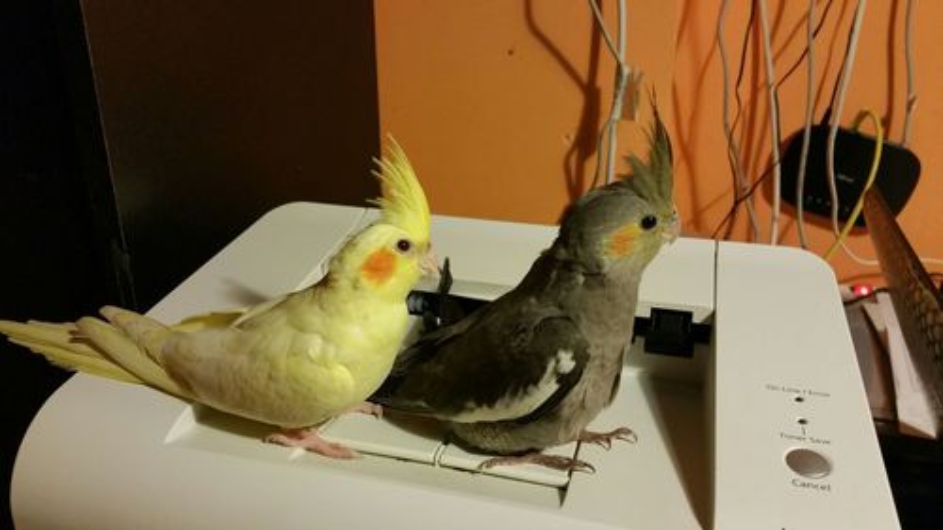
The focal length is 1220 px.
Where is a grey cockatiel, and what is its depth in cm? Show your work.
Location: (549, 331)
Edge pixels: (459, 436), (670, 146)
Size in the image = sqrt((670 - 459)^2 + (436 - 146)^2) = 359 px
True size ≈ 15.0 cm
Distance from the camera = focal length * true size / size in the image = 1220 * 15.0 / 359 = 51.0 cm
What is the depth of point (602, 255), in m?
0.499
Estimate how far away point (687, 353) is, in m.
0.581
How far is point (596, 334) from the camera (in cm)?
51.0
